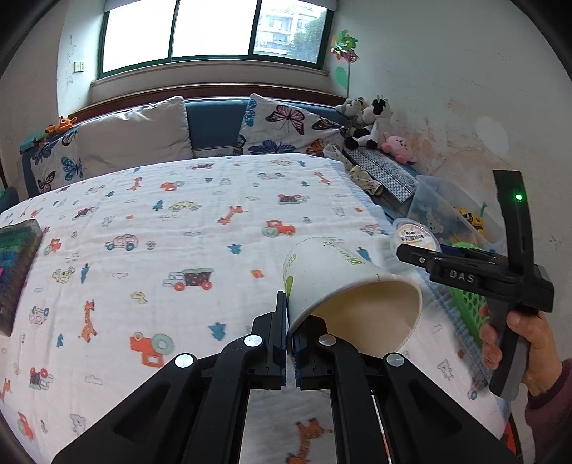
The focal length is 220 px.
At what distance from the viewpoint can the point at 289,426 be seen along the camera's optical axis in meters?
0.13

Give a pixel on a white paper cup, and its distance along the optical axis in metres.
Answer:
[340,278], 0.095 metres

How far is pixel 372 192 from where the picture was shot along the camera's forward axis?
1030mm

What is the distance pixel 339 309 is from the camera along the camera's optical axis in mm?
136

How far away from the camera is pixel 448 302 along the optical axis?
234mm

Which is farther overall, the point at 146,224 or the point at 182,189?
the point at 182,189

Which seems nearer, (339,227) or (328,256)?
(328,256)

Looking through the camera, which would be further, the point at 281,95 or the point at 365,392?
the point at 281,95

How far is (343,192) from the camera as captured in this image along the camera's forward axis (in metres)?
0.41

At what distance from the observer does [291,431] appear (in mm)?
125

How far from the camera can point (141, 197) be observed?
0.31 metres

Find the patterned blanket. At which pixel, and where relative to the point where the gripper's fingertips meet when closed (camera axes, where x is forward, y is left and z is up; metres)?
(179, 250), offset (0.113, 0.127, 0.026)

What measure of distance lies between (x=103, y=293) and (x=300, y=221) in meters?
0.28

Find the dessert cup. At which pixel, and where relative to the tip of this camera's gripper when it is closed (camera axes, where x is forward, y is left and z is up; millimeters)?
[415,237], offset (105, -159, 41)

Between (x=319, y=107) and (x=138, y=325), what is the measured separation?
138.5cm

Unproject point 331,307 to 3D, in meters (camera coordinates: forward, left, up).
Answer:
(0.138, -0.031, -0.042)

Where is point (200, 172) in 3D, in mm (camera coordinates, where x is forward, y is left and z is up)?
(391, 165, 138)

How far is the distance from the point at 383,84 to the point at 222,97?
3.356 feet

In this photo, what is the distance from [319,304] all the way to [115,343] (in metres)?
0.20

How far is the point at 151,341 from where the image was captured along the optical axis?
158mm
